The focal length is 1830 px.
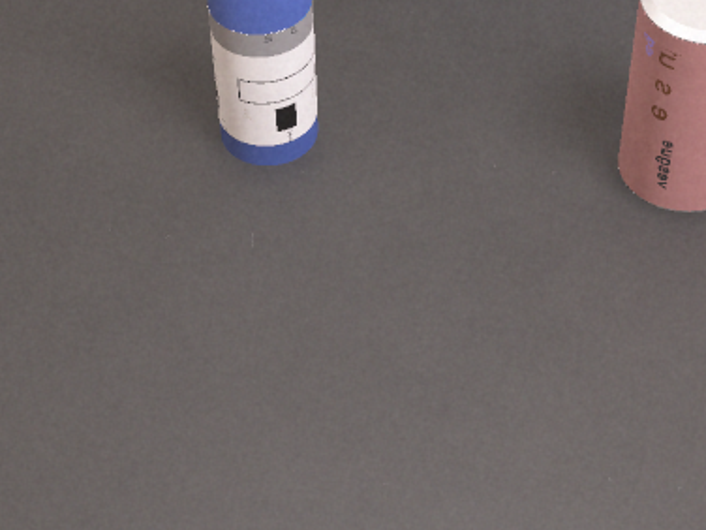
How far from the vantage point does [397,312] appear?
2.990ft

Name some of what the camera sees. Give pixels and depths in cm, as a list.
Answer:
- can (697,79): 88.0 cm
- bottle (261,31): 91.1 cm

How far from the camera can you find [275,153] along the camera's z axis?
975mm

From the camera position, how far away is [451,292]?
3.018 ft

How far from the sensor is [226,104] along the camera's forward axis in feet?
3.151

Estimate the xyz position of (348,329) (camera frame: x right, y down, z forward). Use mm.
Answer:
(-2, 32, 905)

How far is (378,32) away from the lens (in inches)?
41.36

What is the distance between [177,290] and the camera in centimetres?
92.4

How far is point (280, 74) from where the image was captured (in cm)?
93.5

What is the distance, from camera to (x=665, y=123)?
0.908 m
